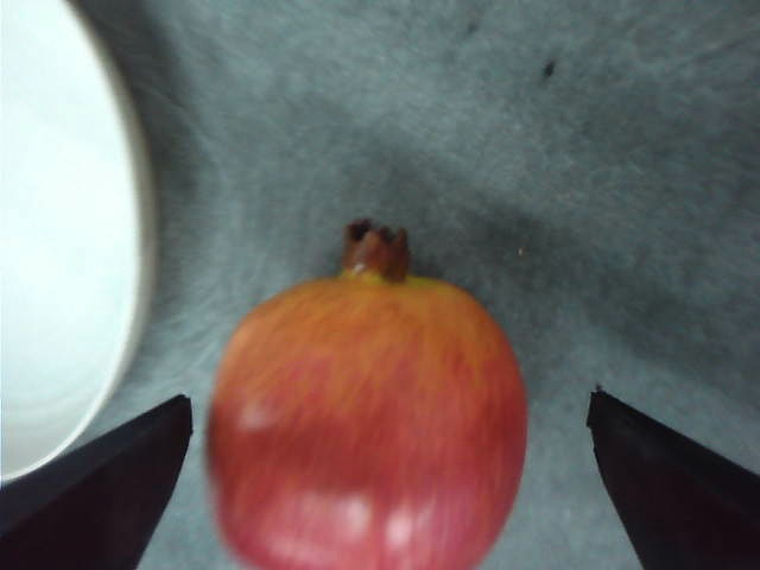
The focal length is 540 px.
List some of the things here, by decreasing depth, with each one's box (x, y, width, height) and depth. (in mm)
- white bowl: [0, 0, 156, 481]; 194 mm
- red pomegranate: [208, 221, 319, 349]; 99 mm

